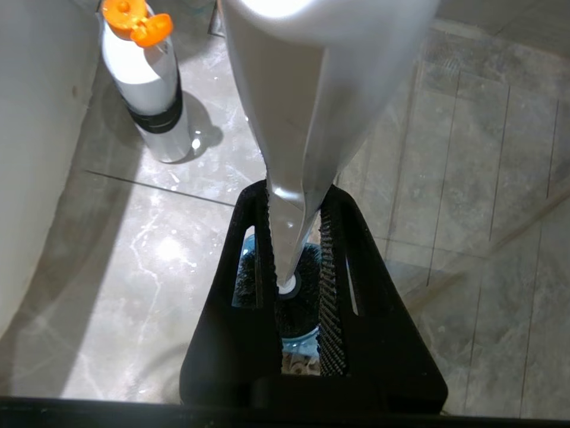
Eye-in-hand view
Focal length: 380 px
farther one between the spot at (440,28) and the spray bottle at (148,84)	the spot at (440,28)
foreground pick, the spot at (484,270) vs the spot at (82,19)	the spot at (82,19)
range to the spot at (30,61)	37.1cm
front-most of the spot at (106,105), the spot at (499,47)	the spot at (106,105)
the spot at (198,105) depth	54.1cm
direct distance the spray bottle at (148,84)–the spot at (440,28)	51.2cm
